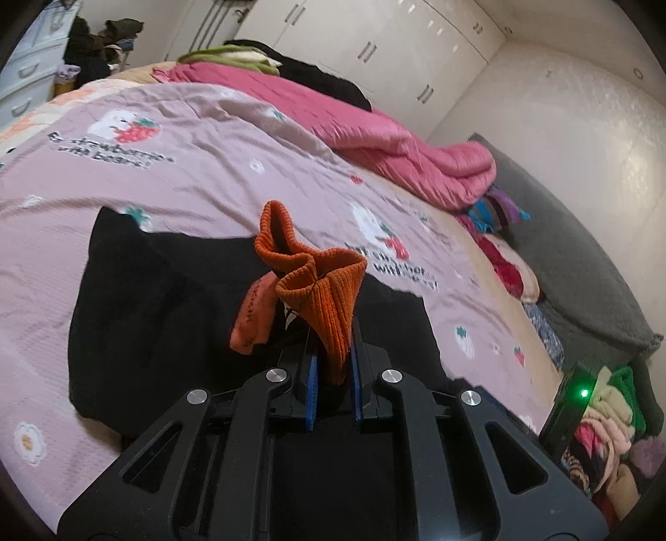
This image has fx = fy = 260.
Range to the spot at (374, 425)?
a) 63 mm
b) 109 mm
a) 63 mm
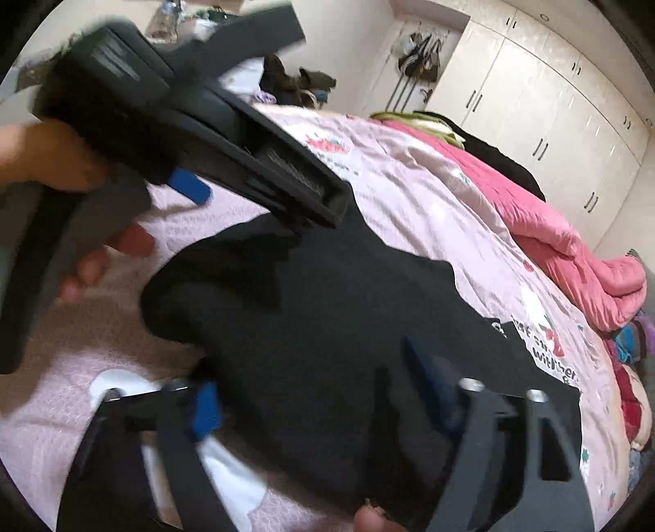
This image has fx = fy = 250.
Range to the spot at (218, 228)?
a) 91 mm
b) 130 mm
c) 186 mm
c) 186 mm
